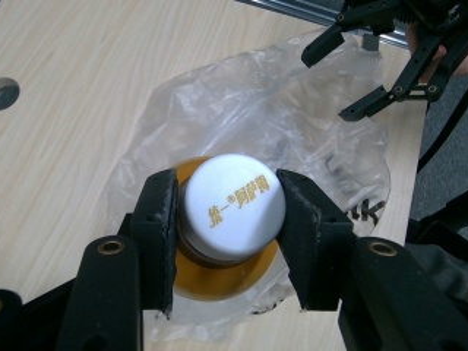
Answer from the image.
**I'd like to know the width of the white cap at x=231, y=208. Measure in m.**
0.030 metres

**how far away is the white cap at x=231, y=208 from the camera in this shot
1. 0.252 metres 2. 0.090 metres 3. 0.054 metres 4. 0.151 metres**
2

